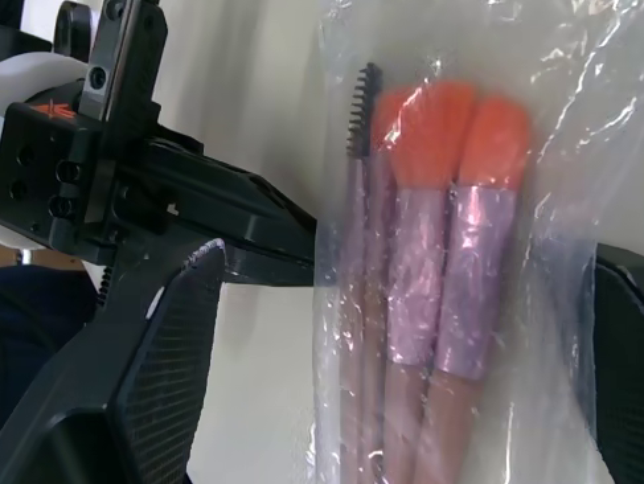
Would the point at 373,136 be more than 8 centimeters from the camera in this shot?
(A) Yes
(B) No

A

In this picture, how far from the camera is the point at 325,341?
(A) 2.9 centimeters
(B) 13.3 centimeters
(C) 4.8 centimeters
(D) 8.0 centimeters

B

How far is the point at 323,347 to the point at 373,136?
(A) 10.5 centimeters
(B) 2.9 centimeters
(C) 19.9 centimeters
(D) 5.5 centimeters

D

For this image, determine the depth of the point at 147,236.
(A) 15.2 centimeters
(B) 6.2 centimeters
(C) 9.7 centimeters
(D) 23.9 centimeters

A

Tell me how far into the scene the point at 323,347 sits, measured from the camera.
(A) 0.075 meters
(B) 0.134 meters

B

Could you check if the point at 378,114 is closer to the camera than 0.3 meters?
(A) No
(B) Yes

B

